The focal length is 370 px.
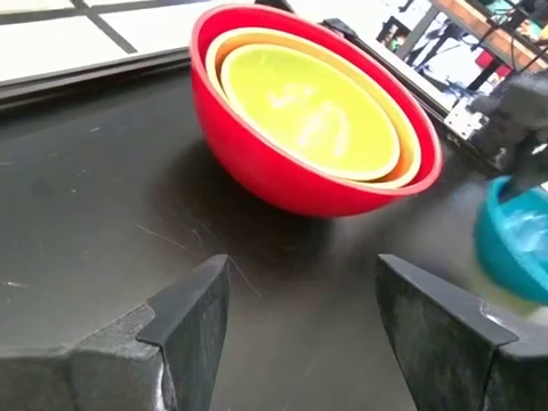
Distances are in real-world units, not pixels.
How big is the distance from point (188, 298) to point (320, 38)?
40.7cm

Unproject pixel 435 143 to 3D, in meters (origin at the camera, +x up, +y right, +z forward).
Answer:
(0.062, 0.161, 0.370)

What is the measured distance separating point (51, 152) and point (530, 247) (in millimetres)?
539

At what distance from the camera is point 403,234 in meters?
0.456

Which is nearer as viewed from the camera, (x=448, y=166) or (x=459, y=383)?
(x=459, y=383)

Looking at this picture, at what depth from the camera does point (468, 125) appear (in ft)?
2.191

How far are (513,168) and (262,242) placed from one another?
301mm

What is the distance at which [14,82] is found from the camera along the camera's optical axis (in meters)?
0.322

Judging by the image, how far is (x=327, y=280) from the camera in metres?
0.350

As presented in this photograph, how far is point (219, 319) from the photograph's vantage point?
9.2 cm

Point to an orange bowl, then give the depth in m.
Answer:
(401, 171), 0.362 m

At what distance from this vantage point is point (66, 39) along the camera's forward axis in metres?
1.831

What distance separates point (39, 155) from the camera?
11.78 inches

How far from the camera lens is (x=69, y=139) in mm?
323

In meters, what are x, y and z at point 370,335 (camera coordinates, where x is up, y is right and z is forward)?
(-0.116, 0.086, 0.330)

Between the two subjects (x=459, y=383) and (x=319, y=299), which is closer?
(x=459, y=383)

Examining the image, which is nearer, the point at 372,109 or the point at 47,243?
the point at 47,243

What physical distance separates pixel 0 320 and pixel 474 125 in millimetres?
727
